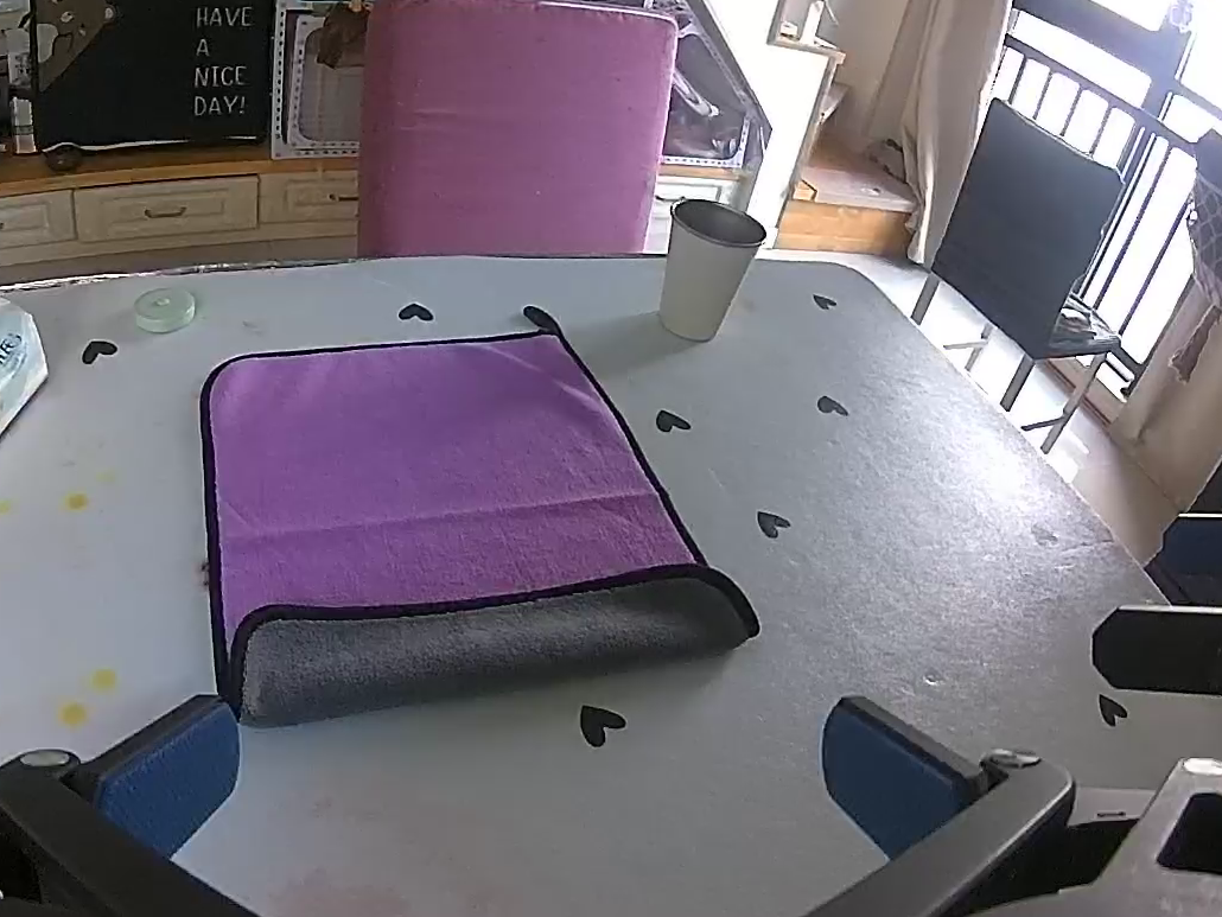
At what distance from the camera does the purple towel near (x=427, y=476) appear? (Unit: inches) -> 22.4 in from the camera.
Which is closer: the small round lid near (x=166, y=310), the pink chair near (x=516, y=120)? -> That would be the small round lid.
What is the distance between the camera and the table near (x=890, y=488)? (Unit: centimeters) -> It's about 65.1 cm away.
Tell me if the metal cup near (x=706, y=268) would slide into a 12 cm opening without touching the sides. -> yes
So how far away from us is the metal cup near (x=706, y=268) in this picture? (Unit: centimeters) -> 70.6 cm, roughly.
